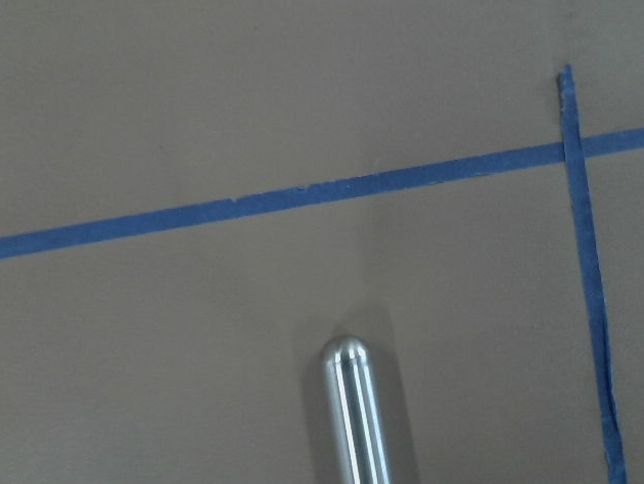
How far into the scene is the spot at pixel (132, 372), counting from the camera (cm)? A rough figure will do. Close to 22 cm.
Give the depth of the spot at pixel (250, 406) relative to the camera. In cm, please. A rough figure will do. About 23 cm from the camera.
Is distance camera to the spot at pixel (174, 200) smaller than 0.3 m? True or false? true
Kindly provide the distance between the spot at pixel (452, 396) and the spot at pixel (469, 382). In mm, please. That's roughly 11 mm.
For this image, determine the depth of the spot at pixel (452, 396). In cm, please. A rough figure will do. It's 23 cm away.
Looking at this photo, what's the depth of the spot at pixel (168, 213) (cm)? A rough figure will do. It's roughly 22 cm from the lens.
